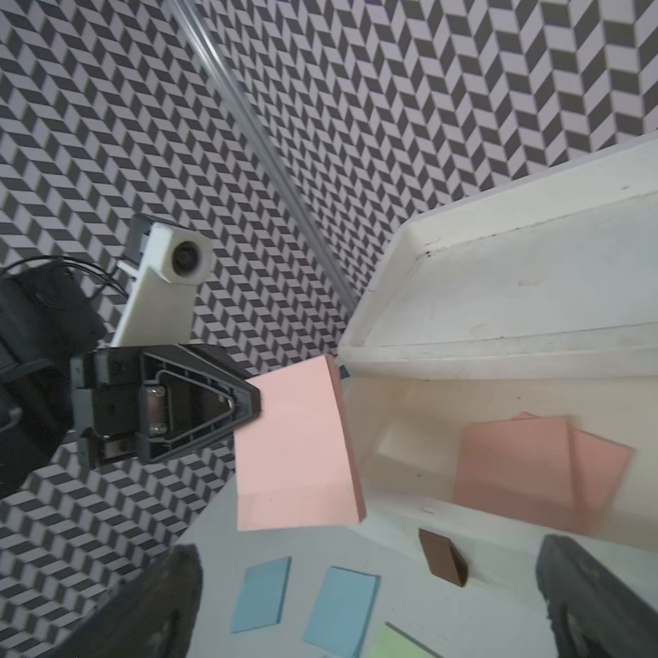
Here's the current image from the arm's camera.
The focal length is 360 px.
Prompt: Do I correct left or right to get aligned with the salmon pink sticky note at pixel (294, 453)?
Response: Left.

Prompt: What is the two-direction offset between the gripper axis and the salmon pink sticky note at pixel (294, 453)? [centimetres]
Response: Left: 2.8 cm; down: 4.5 cm.

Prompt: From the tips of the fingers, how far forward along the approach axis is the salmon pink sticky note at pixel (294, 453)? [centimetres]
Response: 8.4 cm.

